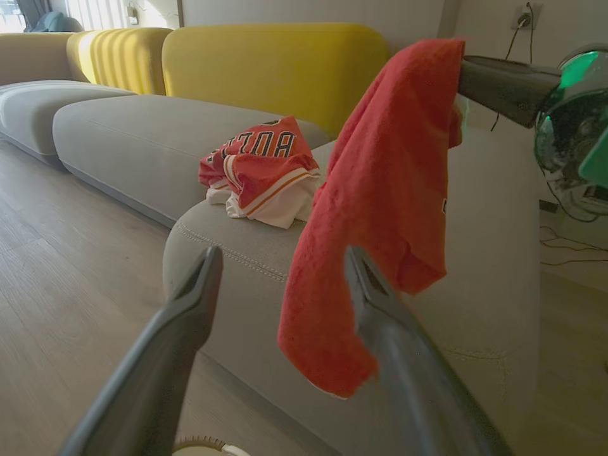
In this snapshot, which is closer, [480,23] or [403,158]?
[403,158]

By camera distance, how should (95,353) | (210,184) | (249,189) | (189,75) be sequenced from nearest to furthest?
(249,189)
(210,184)
(95,353)
(189,75)

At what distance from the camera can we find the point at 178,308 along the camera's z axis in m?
0.09

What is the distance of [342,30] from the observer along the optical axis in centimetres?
110.2

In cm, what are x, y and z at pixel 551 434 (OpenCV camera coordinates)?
(47.7, 39.7, 59.6)

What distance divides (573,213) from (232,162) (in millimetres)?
1391

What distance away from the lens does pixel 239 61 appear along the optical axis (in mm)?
1321

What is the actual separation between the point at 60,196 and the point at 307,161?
139.3 centimetres

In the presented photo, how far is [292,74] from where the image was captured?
3.919ft

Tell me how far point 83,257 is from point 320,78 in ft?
3.39

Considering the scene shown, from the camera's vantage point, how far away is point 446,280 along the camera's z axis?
0.40 m

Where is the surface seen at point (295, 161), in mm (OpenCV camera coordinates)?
(-14, -102, 469)

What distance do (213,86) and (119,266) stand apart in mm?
956

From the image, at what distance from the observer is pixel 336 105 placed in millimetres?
1153

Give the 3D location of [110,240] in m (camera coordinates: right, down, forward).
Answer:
(-0.682, 0.046, 1.058)

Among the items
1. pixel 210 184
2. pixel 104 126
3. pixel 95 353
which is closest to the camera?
pixel 210 184

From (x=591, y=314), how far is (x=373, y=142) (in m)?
1.07

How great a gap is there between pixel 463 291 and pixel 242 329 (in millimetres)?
312

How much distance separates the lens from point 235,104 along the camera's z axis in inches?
55.15

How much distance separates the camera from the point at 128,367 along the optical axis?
0.07 m

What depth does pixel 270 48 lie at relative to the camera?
122.5 cm

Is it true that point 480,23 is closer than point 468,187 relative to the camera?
No

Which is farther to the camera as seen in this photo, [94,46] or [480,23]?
[94,46]
